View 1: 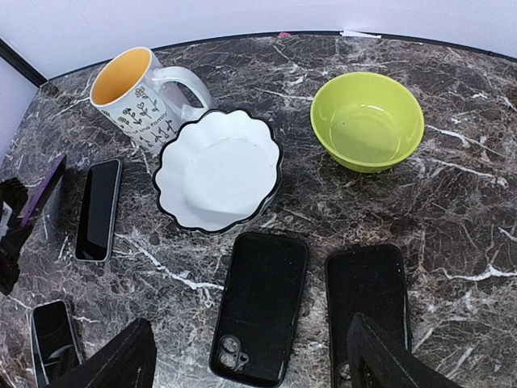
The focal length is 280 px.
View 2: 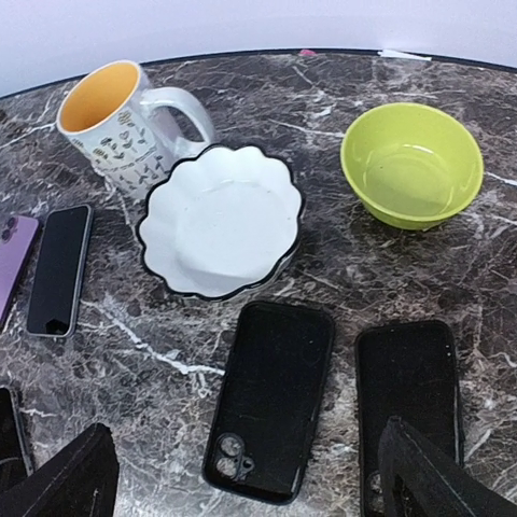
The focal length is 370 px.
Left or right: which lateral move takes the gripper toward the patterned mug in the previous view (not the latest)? Left.
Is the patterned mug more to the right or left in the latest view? Left.
